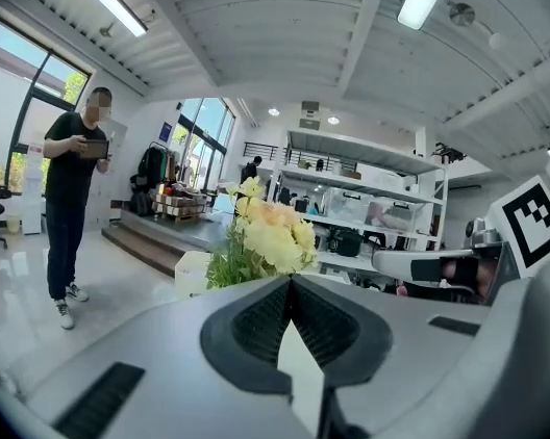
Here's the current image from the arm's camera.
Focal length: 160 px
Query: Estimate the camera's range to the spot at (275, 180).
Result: 1.43 m
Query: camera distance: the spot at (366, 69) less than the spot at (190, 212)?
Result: yes
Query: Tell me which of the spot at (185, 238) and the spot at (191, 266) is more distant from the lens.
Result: the spot at (185, 238)
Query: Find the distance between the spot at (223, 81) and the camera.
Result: 1.87 m
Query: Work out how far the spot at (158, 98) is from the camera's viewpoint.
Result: 2.13 m
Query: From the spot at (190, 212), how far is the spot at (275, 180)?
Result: 2.38 m
